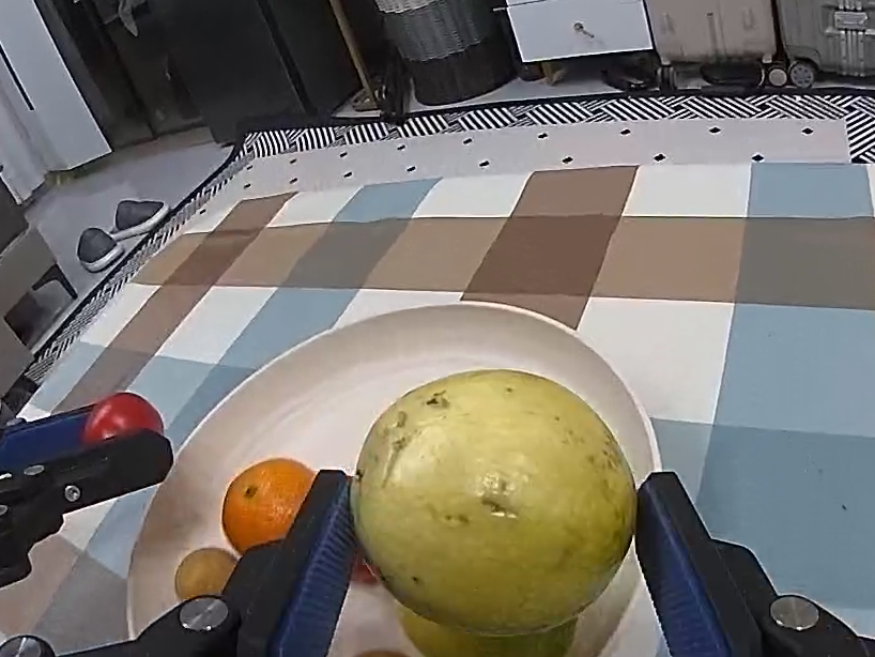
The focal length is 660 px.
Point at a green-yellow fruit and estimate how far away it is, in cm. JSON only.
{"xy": [492, 489], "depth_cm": 10.3}
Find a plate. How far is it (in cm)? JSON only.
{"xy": [319, 398], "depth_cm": 27.9}
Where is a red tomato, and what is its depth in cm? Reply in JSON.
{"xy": [123, 412], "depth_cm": 19.4}
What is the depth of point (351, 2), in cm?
187.2
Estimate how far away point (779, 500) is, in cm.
19.3
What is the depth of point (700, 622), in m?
0.081
